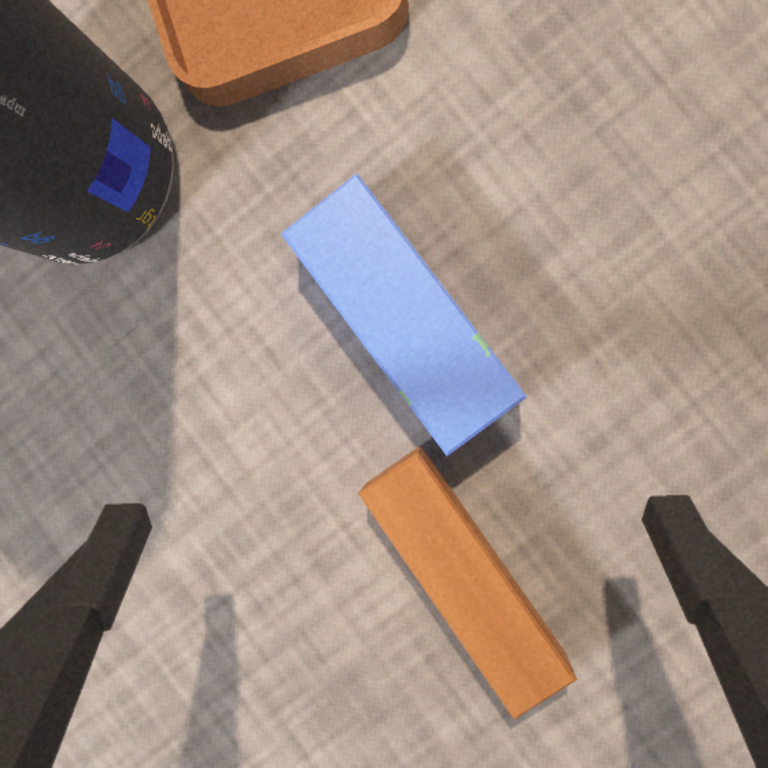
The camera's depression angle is 84°.
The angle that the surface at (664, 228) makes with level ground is 0°.
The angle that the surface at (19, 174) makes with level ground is 90°.
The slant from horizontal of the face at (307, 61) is 90°.
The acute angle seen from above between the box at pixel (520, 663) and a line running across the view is 55°.
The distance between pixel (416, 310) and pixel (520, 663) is 0.09 m.
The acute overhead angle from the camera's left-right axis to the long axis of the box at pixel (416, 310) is 53°.
